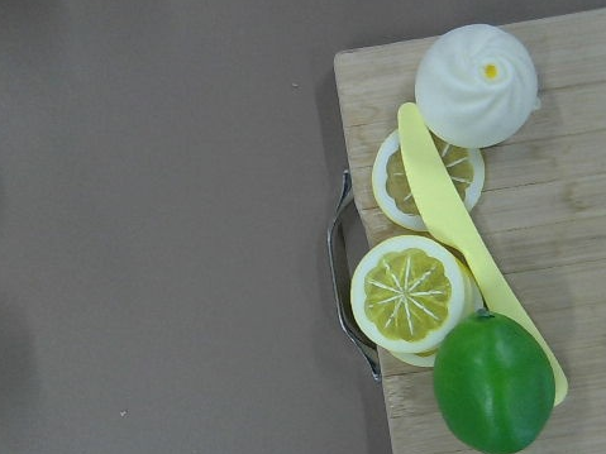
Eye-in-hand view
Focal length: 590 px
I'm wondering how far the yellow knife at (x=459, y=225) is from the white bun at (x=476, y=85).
7.0 cm.
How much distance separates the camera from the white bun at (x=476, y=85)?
26.5 cm.
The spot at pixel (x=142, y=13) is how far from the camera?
33.4 cm.
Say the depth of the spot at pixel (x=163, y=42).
33.3 cm.
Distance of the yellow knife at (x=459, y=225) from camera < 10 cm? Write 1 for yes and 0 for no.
0
